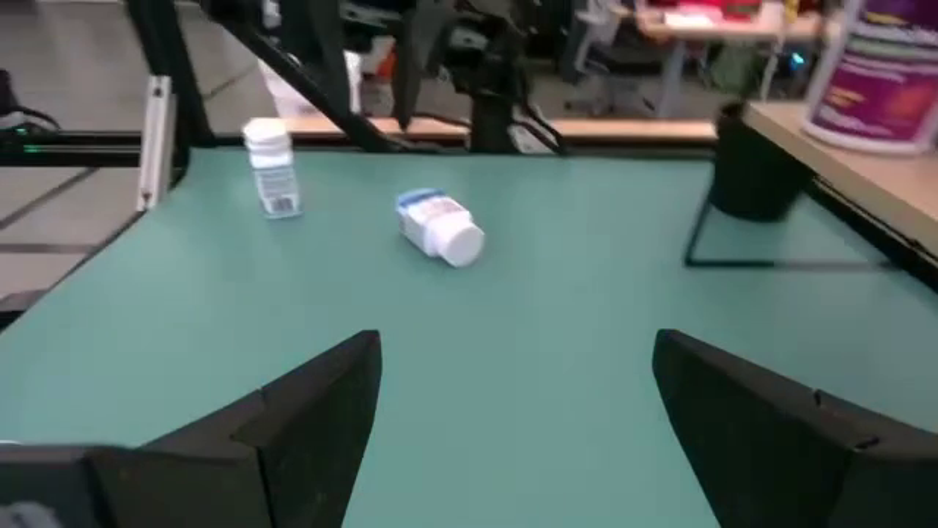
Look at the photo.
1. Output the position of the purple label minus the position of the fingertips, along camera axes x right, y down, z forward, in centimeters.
(20.1, -10.7, 13.3)
